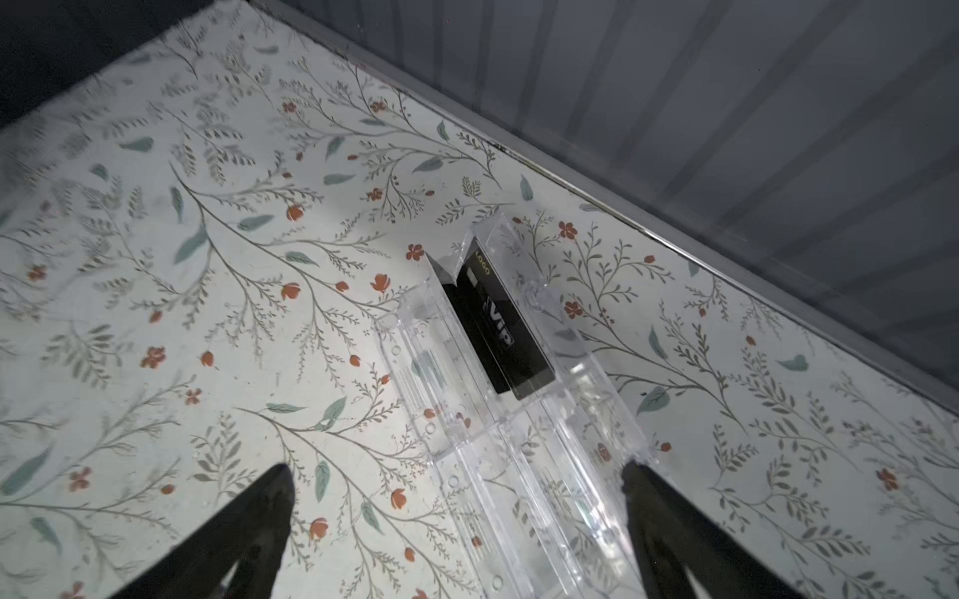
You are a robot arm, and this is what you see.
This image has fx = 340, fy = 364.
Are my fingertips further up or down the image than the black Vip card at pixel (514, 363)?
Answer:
Down
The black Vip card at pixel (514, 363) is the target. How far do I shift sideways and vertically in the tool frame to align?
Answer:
Right: 2.7 cm, then down: 3.1 cm
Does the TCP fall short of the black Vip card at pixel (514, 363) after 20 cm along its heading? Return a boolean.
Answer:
False
